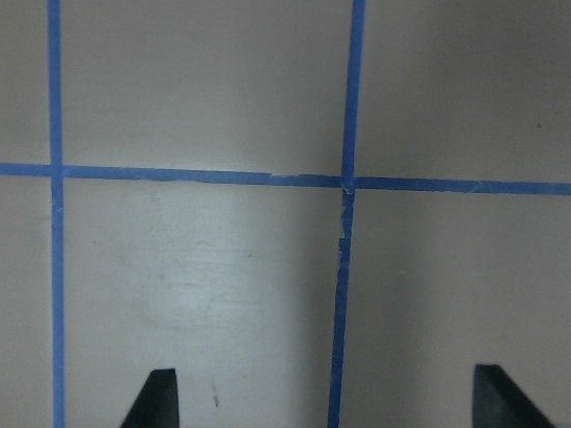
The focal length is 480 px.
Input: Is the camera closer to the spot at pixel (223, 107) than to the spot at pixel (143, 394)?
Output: No.
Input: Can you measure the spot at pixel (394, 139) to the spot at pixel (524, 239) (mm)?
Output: It comes to 137 millimetres.
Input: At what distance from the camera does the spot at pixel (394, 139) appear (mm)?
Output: It's roughly 389 millimetres from the lens.
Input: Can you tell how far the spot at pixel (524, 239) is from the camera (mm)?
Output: I'd estimate 401 millimetres.
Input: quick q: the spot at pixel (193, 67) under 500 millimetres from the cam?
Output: Yes.
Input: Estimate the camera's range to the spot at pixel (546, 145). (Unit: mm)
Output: The spot at pixel (546, 145) sits about 388 millimetres away.
